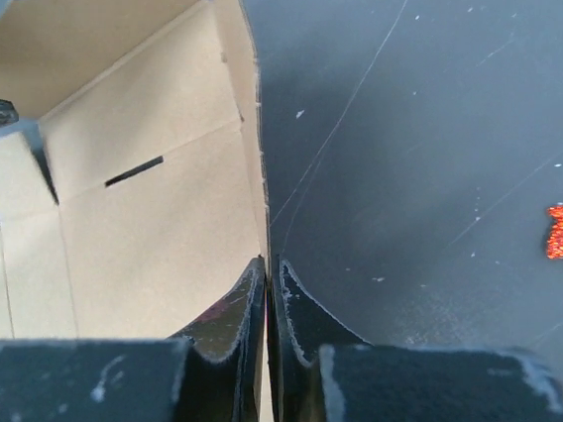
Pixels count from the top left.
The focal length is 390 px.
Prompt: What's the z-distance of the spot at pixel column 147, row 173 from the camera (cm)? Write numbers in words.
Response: twenty-four centimetres

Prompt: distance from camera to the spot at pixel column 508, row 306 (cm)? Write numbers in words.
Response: twenty-one centimetres

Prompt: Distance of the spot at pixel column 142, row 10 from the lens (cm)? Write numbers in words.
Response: twenty-one centimetres

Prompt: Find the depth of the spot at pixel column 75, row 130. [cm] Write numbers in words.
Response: twenty-five centimetres

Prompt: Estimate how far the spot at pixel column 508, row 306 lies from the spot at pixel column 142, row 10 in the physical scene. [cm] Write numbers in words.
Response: twenty-six centimetres

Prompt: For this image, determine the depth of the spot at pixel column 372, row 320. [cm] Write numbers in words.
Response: twenty-three centimetres

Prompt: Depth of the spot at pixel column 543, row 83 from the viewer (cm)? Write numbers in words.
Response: twenty-one centimetres

